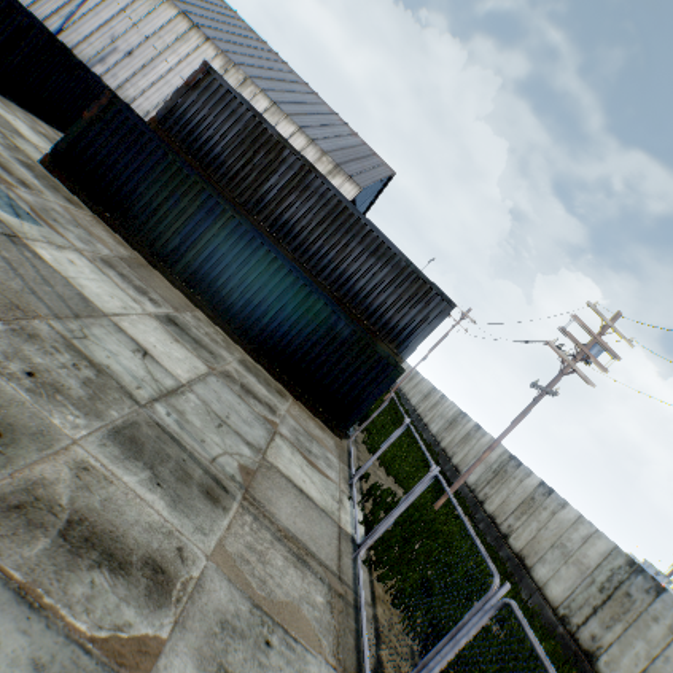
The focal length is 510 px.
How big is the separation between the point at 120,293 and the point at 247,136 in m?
9.21

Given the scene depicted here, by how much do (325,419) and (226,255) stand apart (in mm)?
5906

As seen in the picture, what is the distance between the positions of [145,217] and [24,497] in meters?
12.6

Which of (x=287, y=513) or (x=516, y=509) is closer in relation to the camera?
(x=287, y=513)

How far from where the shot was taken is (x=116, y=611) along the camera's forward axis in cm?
432

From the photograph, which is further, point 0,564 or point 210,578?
point 210,578

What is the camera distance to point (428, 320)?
60.2ft

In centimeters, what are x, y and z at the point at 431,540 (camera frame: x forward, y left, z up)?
(1414, -273, -573)

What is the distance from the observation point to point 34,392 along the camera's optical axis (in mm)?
5990

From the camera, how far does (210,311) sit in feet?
52.0

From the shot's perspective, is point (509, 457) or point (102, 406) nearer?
point (102, 406)

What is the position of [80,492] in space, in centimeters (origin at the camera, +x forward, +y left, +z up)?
(518, 251, -154)

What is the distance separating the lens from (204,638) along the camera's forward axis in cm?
479

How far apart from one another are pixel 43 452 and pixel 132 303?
6.62 m

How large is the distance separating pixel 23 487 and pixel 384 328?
14521 mm

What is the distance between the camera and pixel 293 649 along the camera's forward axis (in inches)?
222

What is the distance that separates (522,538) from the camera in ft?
65.7

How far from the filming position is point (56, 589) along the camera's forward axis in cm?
407

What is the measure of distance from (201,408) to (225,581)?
413 cm

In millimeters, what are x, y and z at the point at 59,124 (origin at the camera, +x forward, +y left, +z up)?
(25153, 13073, 10059)

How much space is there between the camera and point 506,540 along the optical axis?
20804 mm

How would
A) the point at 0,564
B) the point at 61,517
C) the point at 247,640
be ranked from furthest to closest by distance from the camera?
the point at 247,640 > the point at 61,517 > the point at 0,564

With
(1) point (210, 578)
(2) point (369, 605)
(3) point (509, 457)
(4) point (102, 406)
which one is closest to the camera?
(1) point (210, 578)
